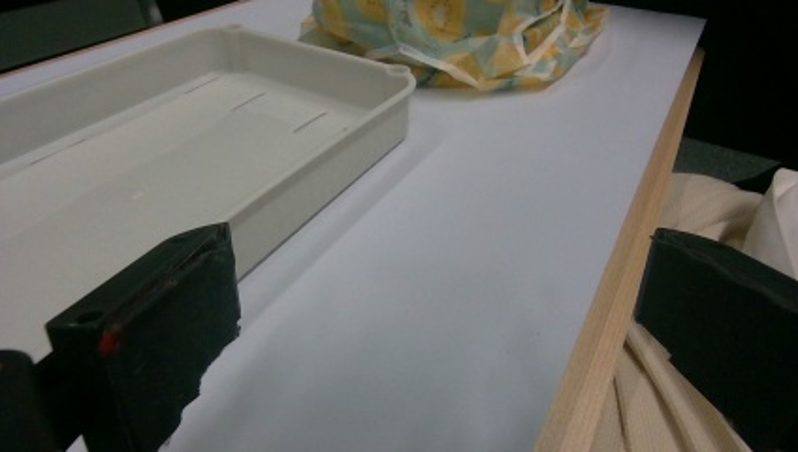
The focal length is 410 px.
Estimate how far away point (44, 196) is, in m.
0.24
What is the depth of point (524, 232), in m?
0.22
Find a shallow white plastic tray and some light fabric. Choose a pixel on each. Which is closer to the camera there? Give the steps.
Shallow white plastic tray: at (223, 127), depth ≈ 29.1 cm
Light fabric: at (488, 44), depth ≈ 32.8 cm
Depths: 29.1 < 32.8
Closer to the camera: shallow white plastic tray
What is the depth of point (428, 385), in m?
0.16
